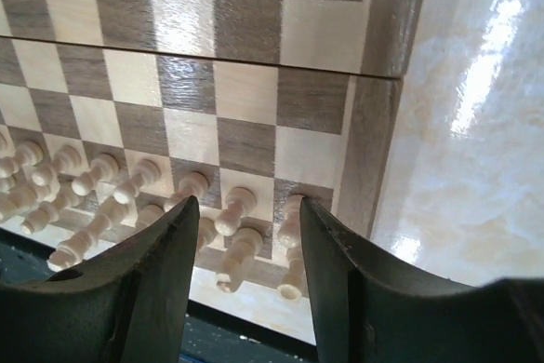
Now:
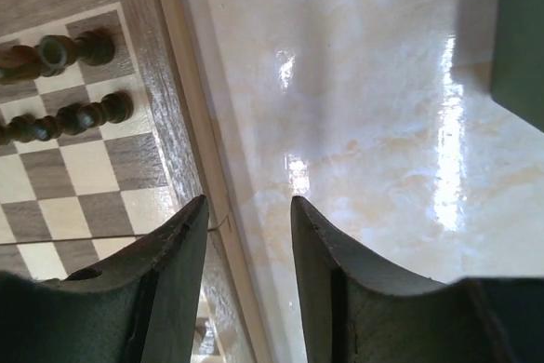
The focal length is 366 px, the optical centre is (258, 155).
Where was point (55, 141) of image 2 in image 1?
out of view
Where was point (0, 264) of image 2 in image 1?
[72, 71]
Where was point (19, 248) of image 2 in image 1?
[104, 53]
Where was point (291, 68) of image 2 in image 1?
out of view
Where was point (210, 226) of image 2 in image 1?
[391, 69]
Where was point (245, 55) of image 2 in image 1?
out of view
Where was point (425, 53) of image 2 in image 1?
out of view
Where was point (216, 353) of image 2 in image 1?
hidden
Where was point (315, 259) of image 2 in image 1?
on the gripper
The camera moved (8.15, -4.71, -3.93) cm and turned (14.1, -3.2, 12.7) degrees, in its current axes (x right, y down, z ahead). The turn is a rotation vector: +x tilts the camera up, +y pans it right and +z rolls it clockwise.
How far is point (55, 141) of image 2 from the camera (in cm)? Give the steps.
In image 1: out of view, so can't triangulate
Depth: about 19.5 cm
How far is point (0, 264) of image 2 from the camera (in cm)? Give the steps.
In image 1: (72, 71)
Lens distortion: small
Corrected for the turn = (72, 71) rotated by (-14.1, 3.2, -12.7) degrees = (95, 202)
Disparity in x = 95 - 0 = 95 px
Pixels from centre = 95 - 258 = -163 px
Depth = (focal length * move right - pixels from centre * move ahead) / disparity = (366 * 8.15 - (-163) * (-3.93)) / 95 = (2982.9 - 640.59) / 95 = 2342.31 / 95 = 24.7 cm
